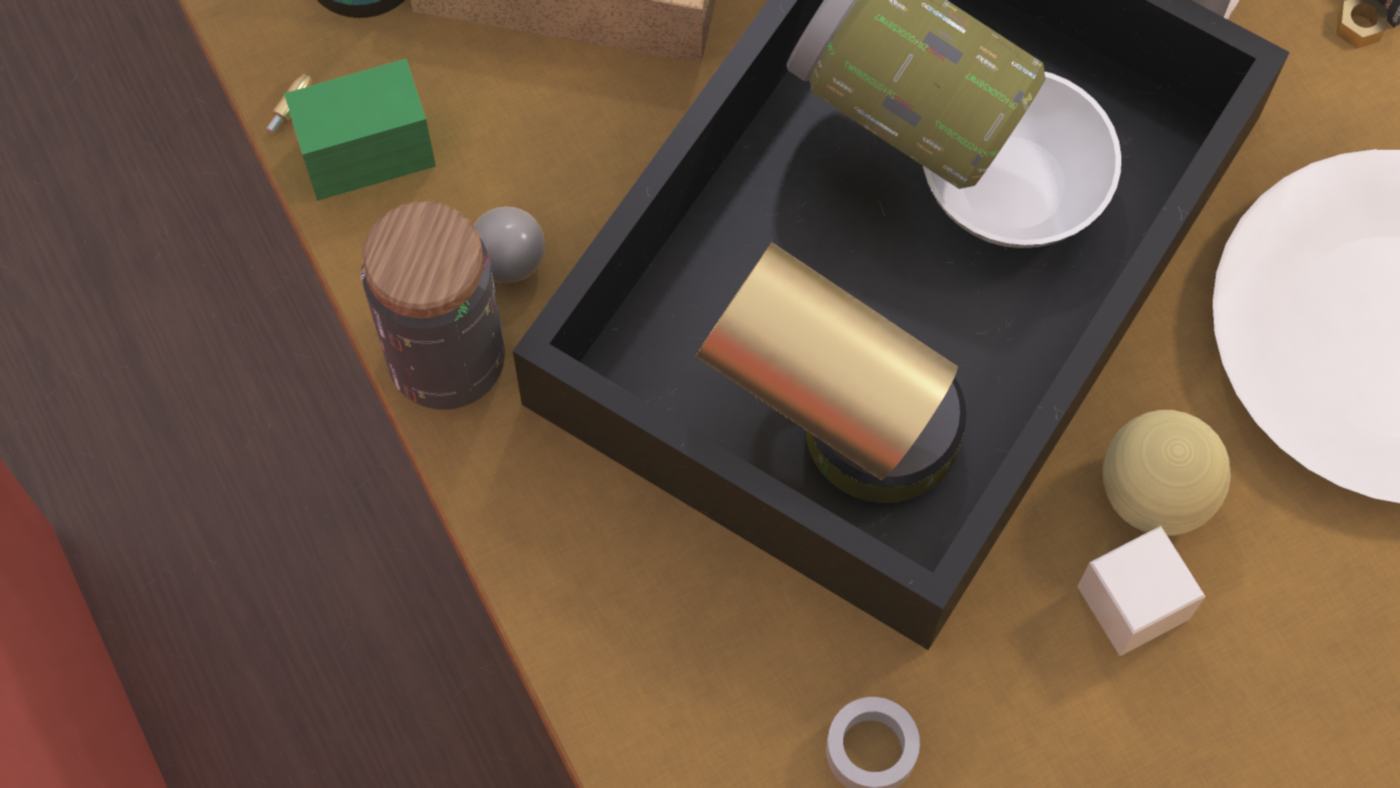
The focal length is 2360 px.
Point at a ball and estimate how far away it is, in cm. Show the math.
Location: (511, 243)
Edges: (500, 207), (525, 277)
Apparent span = √((525 − 500)² + (277 − 207)²) = 74 px
Actual span ≈ 4.1 cm
Distance from the camera = focal length × actual span ÷ apparent span = 2360 × 4.1 ÷ 74 = 130.8 cm
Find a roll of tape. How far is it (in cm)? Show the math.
Location: (885, 716)
Edges: (827, 742), (919, 742)
Apparent span = 919 − 827 = 92 px
Actual span ≈ 4.7 cm
Distance from the camera = focal length × actual span ÷ apparent span = 2360 × 4.7 ÷ 92 = 120.6 cm
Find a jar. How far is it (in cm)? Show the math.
Location: (920, 79)
Edges: (819, 7), (1011, 133)
Apparent span = √((1011 − 819)² + (133 − 7)²) = 230 px
Actual span ≈ 12.2 cm
Distance from the camera = focal length × actual span ÷ apparent span = 2360 × 12.2 ÷ 230 = 125.2 cm
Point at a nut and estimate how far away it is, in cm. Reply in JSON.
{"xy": [1357, 32], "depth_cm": 137.6}
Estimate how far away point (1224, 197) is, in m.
1.35
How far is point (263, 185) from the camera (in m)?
2.15
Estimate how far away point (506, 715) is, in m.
1.97
